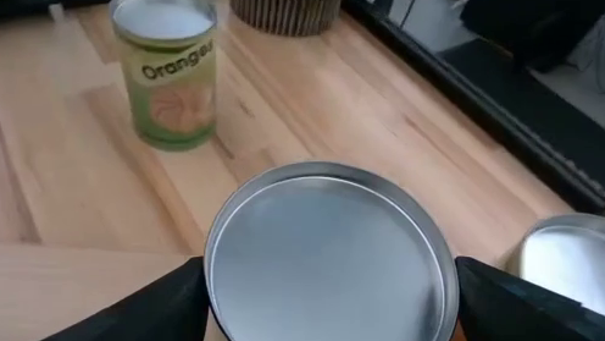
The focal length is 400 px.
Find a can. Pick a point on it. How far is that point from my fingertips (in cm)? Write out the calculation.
Where the fingertips would meet: pixel (336, 272), depth: about 10.9 cm
Can: pixel (164, 16), depth: about 25.7 cm
Forward = object depth - fingertip depth = 25.7 - 10.9 = 14.8 cm
Right of the fingertips: about -9.9 cm
Down from the fingertips: about -14.2 cm
Total distance = sqrt(forward^2 + right^2 + down^2) = sqrt(14.8^2 + (-9.9)^2 + (-14.2)^2) = 22.8 cm
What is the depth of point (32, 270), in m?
0.200
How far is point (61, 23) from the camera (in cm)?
37.9
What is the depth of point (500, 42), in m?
2.150
